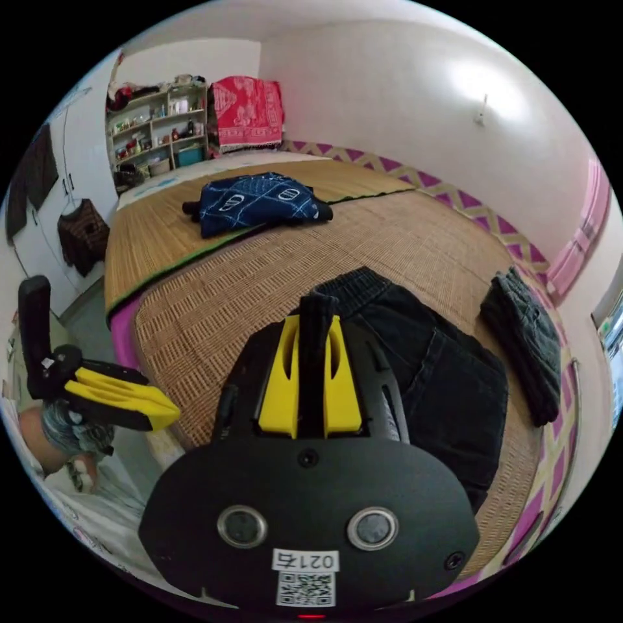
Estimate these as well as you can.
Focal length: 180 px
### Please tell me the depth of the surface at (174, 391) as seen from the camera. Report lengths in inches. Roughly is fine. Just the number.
8

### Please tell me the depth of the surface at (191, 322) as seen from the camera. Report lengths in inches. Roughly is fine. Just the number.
10

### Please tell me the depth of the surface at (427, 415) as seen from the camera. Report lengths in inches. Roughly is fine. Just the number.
8

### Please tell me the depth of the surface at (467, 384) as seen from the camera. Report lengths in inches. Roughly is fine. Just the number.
9

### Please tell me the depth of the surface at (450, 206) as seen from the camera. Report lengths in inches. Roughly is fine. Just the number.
48

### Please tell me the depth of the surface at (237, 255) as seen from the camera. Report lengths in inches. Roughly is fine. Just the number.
15

